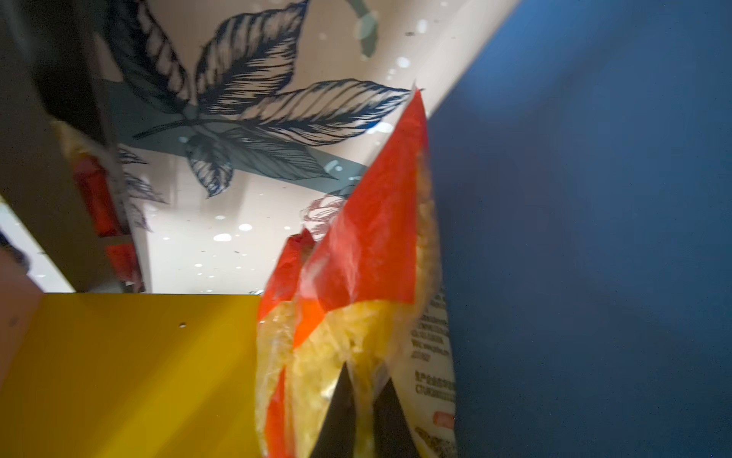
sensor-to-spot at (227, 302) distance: 34.3 cm
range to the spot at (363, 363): 8.0 cm
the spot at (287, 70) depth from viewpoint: 30.1 cm
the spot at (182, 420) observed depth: 26.8 cm
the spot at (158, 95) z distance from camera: 30.2 cm
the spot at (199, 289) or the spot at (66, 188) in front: the spot at (66, 188)
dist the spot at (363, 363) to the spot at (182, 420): 30.7 cm
